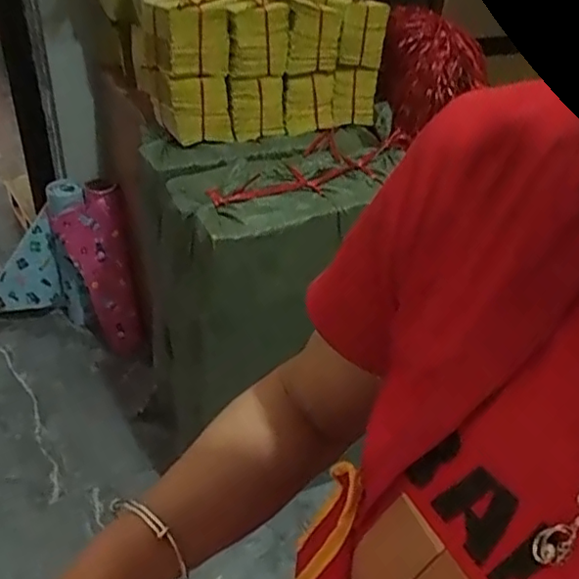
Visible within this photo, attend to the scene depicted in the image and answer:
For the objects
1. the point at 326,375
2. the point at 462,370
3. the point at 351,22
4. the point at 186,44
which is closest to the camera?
the point at 462,370

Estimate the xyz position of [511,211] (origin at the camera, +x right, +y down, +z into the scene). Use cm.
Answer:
(8.3, -2.9, 22.7)

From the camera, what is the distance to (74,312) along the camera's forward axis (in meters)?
2.158

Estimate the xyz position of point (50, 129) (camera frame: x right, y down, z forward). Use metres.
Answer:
(-0.768, -0.514, 1.969)

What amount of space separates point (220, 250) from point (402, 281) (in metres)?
0.780

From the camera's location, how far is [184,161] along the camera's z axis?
1.227m

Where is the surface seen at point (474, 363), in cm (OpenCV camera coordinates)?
(6.7, 2.7, 21.9)

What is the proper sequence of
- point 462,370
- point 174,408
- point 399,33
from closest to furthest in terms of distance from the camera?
point 462,370 → point 399,33 → point 174,408

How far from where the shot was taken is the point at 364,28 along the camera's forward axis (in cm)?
136.4

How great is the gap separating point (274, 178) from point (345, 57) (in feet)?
1.318

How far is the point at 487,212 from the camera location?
0.235 metres

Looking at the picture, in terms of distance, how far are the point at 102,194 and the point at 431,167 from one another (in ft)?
5.551

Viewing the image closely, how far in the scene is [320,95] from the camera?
1.377 m

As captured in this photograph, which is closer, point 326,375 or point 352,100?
point 326,375

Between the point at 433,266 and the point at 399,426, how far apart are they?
0.067 meters

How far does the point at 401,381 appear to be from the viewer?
0.849ft

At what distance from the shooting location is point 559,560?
182 millimetres

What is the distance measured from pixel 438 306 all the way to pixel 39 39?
1938mm

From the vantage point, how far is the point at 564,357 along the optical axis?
0.191 m

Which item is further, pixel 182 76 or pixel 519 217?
pixel 182 76

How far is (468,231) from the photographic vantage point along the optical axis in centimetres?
23.8

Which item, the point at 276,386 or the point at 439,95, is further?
the point at 439,95

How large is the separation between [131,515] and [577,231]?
266 mm
